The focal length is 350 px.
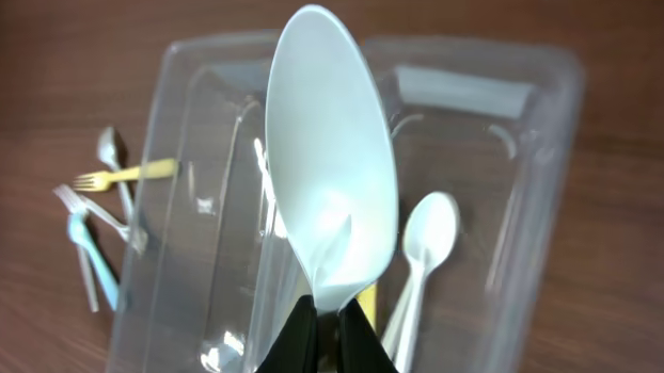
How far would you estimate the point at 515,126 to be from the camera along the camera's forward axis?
0.914 ft

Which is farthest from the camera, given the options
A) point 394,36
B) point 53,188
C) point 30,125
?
point 30,125

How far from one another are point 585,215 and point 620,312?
6.9 centimetres

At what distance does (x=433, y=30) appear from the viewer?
313mm

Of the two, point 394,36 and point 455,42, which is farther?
point 394,36

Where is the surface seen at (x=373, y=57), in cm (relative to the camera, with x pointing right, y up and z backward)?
(2.9, 9.1, -24.4)

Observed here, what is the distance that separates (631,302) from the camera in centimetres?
23.8

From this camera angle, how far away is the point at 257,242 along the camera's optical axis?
34.9 cm

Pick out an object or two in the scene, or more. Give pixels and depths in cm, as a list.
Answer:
- container (550, 208): 26.3 cm

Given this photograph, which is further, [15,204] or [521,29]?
[15,204]

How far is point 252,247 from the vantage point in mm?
351

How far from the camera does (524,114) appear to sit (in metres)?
0.28

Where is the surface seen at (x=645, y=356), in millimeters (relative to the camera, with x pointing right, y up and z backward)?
(208, -113, -232)

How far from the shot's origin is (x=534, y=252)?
0.862ft

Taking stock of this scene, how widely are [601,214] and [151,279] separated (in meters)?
0.44

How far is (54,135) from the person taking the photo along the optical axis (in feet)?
1.62

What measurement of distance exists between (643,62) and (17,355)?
2.474 feet

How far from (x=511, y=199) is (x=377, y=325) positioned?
0.15 metres
